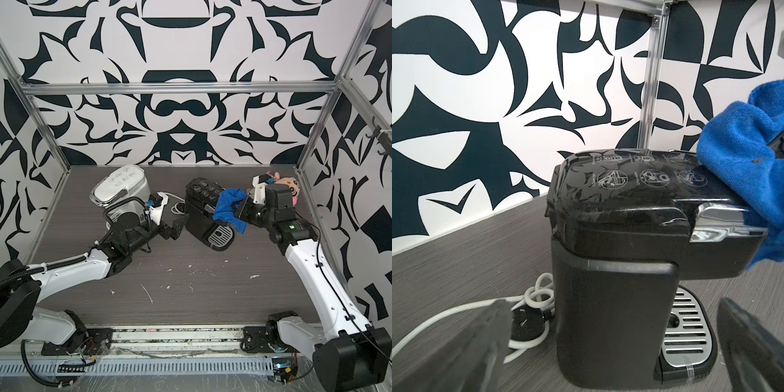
Is the gripper lined up with the cloth at x=764, y=169 to within 50 millimetres? Write 1 for yes and 0 for no.
0
The cloth at x=764, y=169 — how far ahead of the fingertips along the approach axis, in mm?
80 millimetres.
